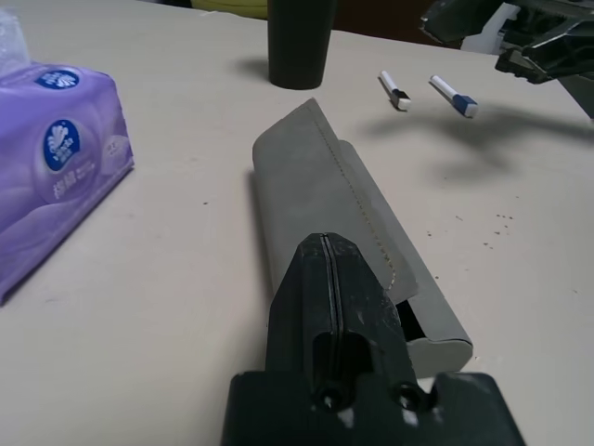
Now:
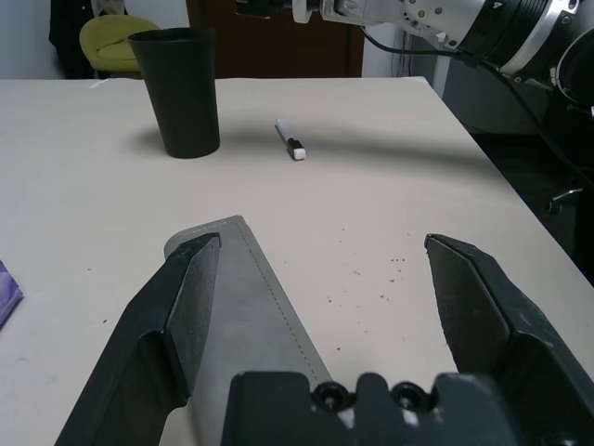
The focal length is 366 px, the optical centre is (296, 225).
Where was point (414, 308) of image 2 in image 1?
[519, 262]
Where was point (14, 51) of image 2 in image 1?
out of view
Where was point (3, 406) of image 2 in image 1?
[114, 247]
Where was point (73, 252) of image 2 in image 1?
[178, 143]
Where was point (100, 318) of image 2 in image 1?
[201, 200]
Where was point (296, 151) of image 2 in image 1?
[402, 101]
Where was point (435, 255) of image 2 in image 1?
on the gripper
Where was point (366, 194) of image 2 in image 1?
[471, 153]
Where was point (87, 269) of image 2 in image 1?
[191, 159]
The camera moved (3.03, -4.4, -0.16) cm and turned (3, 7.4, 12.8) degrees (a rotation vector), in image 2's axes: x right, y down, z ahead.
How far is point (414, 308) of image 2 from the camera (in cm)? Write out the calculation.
Match in image 1: (519, 262)
Lens distortion: small
Corrected for the turn = (519, 262) rotated by (-3, -7.4, -12.8) degrees = (464, 236)
Parallax in y = 236 - 308 = -72 px
Pixels from centre = 236 - 225 = 11 px
Depth = (focal length · move down - pixels from centre · move ahead) / parallax = (366 · (-4.4) - 11 · (-0.16)) / (-72) = (-1610.4 - (-1.76)) / (-72) = -1608.64 / (-72) = 22.3 cm
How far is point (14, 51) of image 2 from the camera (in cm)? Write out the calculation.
Match in image 1: out of view, so can't triangulate
Depth by eye ≈ 166.8 cm
